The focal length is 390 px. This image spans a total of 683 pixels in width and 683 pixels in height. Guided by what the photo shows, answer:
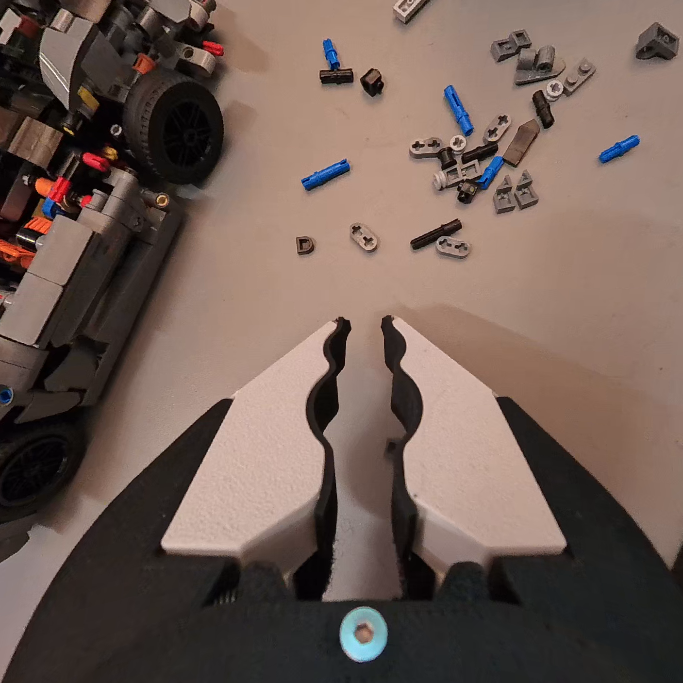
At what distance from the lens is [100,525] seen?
6.7 centimetres

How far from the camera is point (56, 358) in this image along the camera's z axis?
170 millimetres

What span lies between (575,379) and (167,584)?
168 millimetres

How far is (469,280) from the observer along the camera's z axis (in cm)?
17.7

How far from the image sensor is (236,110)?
20.6 centimetres

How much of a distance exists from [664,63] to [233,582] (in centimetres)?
26.0

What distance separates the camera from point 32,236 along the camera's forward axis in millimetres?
155

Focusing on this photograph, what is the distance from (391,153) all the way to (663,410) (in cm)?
16.8

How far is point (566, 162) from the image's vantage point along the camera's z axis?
0.583ft

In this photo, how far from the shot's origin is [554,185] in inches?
6.97

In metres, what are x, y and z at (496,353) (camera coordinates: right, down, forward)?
(0.070, 0.006, 0.171)

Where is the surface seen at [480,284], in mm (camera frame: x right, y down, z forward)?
(64, -25, 176)

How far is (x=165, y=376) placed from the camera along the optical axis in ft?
0.63

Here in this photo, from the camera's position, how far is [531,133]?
0.580ft

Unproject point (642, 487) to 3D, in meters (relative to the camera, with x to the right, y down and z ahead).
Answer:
(0.128, 0.062, 0.154)
